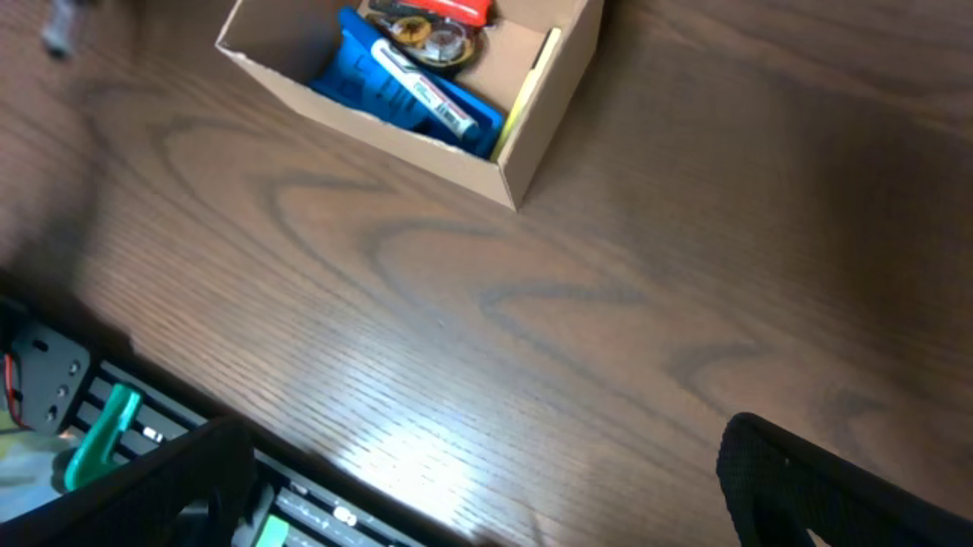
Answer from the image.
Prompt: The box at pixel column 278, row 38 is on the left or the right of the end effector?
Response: left

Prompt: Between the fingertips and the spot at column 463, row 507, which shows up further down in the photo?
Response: the spot at column 463, row 507

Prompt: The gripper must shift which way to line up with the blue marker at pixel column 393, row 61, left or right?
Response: left

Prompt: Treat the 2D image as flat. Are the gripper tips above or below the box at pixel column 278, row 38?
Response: below

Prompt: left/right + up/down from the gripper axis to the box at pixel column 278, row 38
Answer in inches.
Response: left by 5.5in and up by 3.0in

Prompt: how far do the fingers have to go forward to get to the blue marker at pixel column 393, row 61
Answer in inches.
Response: 11.4in

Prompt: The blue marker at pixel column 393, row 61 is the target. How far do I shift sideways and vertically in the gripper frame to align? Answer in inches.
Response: left by 2.4in and up by 2.5in

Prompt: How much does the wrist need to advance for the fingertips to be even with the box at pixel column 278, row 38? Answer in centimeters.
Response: 29.5cm

